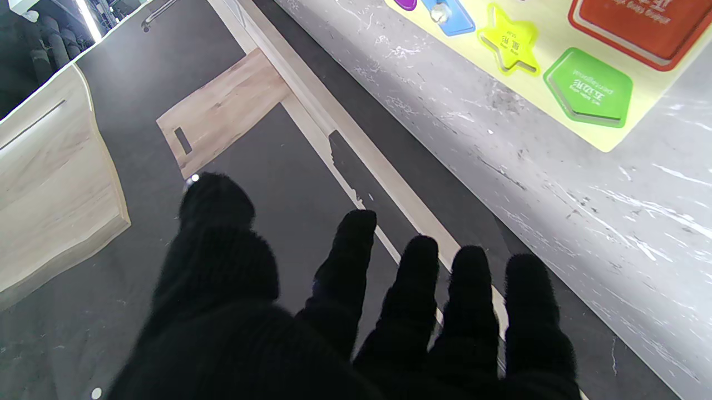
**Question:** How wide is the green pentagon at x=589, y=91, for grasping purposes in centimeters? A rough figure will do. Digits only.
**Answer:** 5

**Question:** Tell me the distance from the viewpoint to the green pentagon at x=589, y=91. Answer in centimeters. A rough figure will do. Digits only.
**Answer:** 16

